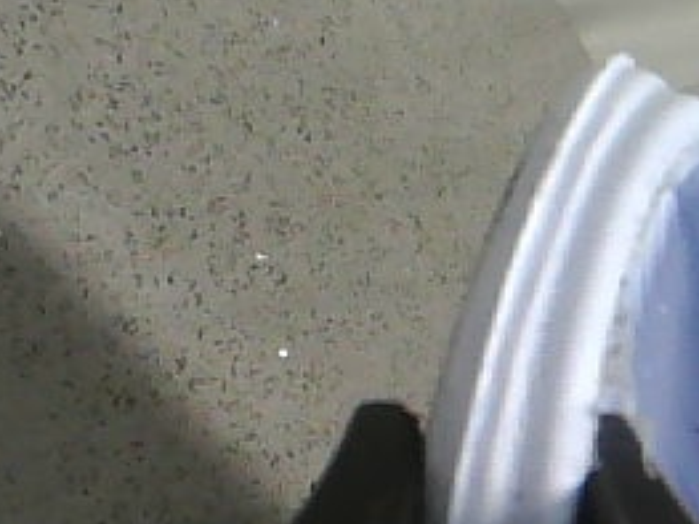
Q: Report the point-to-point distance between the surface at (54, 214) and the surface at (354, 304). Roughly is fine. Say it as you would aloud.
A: five inches
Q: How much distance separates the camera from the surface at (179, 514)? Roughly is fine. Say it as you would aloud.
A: thirteen inches
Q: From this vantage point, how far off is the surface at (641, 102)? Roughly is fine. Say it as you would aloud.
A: five inches
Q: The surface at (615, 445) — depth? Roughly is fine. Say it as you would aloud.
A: four inches
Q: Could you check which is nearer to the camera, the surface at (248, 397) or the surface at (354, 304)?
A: the surface at (248, 397)
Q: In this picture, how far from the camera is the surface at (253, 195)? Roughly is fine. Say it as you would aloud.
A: fifteen inches
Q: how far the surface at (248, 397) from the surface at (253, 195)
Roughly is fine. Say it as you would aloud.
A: two inches
